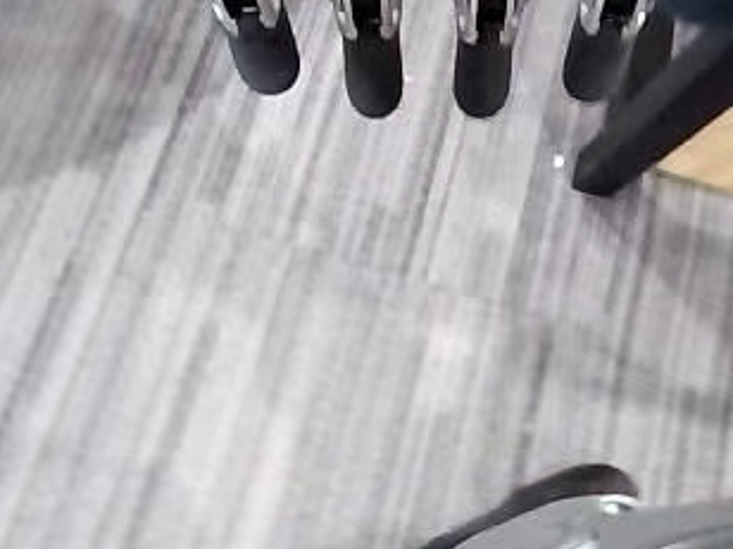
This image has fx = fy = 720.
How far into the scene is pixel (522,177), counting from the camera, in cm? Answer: 64.7cm
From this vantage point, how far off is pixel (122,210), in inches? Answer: 23.9in
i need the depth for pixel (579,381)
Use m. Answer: 0.608m
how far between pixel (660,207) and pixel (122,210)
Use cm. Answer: 47.2cm
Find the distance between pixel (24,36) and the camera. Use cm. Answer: 63.4cm
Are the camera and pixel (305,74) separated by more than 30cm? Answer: Yes
